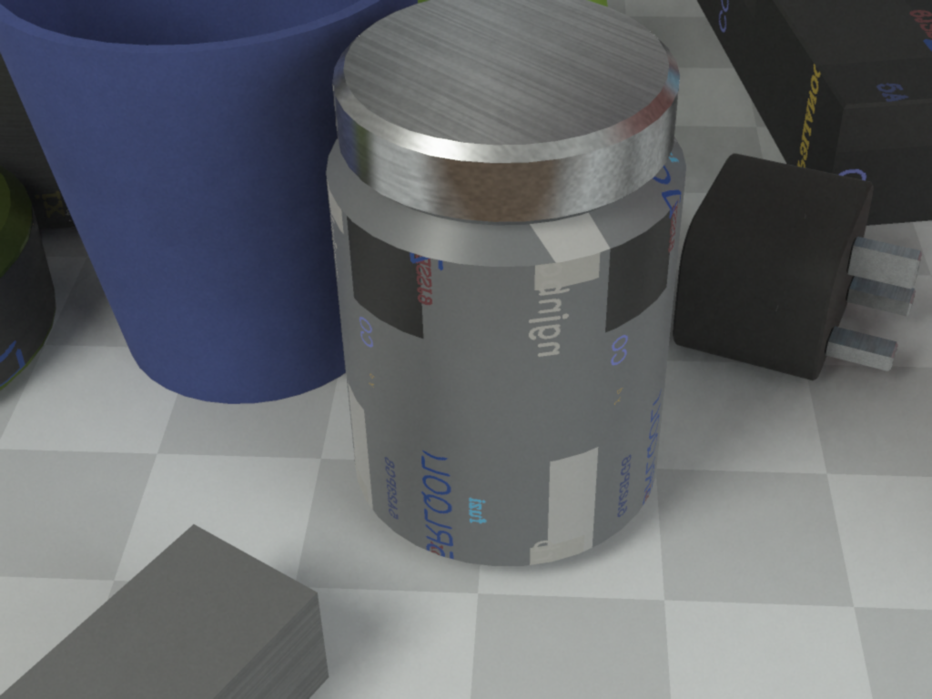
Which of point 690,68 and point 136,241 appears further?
point 690,68

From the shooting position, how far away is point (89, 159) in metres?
0.266

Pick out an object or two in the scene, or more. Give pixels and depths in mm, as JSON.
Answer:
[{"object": "jar", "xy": [506, 270], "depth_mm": 220}]

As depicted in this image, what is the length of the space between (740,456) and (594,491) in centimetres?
5.2

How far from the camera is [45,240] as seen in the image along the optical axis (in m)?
0.365

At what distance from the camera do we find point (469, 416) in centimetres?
24.1

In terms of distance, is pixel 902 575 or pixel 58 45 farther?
pixel 902 575

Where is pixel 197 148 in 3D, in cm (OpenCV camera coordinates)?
(-5.1, -3.8, 25.7)

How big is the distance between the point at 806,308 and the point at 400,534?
0.102 meters

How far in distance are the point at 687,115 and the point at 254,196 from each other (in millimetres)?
184

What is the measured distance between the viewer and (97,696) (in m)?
0.221

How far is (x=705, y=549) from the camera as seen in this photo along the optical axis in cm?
27.6

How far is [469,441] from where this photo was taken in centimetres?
24.5

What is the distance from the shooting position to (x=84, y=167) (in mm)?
269

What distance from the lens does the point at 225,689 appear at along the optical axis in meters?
0.223

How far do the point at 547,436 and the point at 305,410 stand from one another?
3.32 inches

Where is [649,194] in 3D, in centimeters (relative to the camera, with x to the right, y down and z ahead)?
(3.1, -2.6, 22.9)

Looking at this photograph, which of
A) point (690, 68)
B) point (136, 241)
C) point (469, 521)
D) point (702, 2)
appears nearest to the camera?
point (469, 521)
